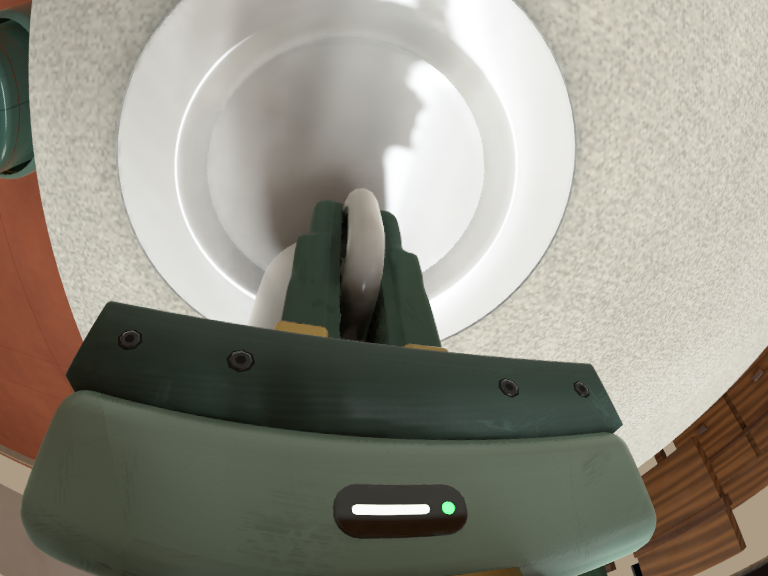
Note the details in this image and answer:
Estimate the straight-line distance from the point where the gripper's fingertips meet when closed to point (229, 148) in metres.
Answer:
0.090

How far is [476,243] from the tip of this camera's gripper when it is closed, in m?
0.099

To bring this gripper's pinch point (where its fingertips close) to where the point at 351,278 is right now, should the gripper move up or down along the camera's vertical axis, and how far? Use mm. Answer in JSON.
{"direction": "down", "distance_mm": 23}

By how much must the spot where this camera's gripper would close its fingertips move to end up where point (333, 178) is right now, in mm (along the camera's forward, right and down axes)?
(44, -15, -34)

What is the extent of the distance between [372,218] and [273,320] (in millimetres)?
51

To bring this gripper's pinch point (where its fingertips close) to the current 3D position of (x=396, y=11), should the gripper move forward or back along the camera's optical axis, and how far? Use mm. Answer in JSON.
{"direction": "back", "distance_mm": 18}

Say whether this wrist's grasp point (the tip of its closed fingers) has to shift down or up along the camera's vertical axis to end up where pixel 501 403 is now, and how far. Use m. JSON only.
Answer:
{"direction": "down", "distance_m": 0.047}

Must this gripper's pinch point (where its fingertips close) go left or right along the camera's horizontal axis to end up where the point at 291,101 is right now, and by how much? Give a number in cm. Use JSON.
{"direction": "left", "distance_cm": 3.3}

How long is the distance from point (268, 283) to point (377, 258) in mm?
74

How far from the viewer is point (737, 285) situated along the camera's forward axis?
0.293 m

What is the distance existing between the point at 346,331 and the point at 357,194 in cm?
4.8

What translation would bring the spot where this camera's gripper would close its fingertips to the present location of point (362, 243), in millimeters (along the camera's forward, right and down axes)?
(-49, 7, 13)

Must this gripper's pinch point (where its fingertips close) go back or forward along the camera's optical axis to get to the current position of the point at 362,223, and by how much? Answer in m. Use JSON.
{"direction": "back", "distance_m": 0.045}

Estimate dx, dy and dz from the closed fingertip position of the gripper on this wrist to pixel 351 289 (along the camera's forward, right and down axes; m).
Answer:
(-0.050, 0.004, 0.026)

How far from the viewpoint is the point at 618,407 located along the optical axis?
0.417 m

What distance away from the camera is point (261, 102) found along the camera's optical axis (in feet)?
0.536

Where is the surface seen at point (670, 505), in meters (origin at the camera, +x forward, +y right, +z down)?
(0.924, 1.085, 0.824)

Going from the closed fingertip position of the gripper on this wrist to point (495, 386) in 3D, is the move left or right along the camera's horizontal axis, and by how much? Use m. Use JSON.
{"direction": "right", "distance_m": 0.035}

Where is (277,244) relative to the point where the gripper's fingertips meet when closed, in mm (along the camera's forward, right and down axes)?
(67, -52, -1)

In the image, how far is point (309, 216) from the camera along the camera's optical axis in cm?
20.8
